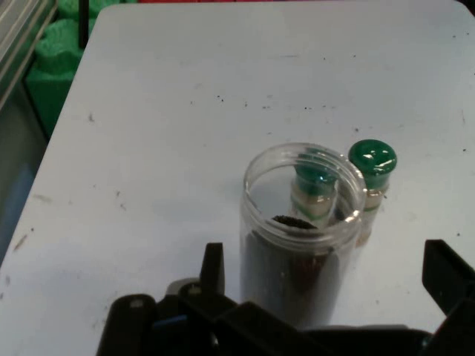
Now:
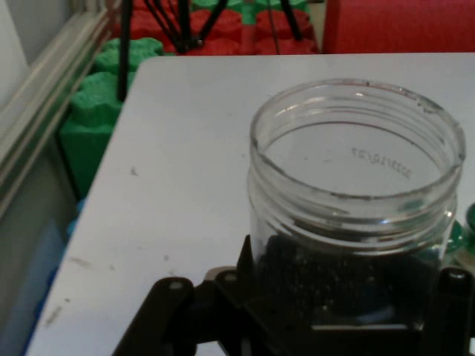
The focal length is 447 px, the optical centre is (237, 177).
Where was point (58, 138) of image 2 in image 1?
[25, 84]
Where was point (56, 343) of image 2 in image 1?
[24, 263]
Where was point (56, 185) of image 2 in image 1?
[27, 129]
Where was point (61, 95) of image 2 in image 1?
[25, 43]
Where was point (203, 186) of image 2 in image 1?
[153, 133]
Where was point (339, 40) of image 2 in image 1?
out of view
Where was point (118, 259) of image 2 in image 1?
[76, 196]
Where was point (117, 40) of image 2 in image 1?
out of view
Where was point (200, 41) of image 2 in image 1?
out of view
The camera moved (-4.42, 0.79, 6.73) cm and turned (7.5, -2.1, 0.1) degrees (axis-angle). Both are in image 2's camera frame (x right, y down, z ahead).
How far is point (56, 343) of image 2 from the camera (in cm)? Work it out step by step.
In image 1: (24, 263)
Lens distortion: small
Without the rotation = (24, 263) rotated by (-7.5, 2.1, -0.1) degrees = (37, 324)
Parallax in x = 37 - 56 = -19 px
Pixels from centre = 37 - 237 = -200 px
Depth = (focal length · move right - pixels from centre · move ahead) / parallax = (447 · (-4.42) - (-200) · 6.73) / (-19) = (-1975.74 - (-1346)) / (-19) = -629.74 / (-19) = 33.1 cm
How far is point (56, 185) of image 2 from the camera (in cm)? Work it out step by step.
In image 1: (27, 129)
Lens distortion: small
Without the rotation = (27, 129) rotated by (-7.5, 2.1, -0.1) degrees = (48, 188)
Parallax in x = 48 - 56 = -8 px, too small to triangulate
Depth ≈ 83.6 cm
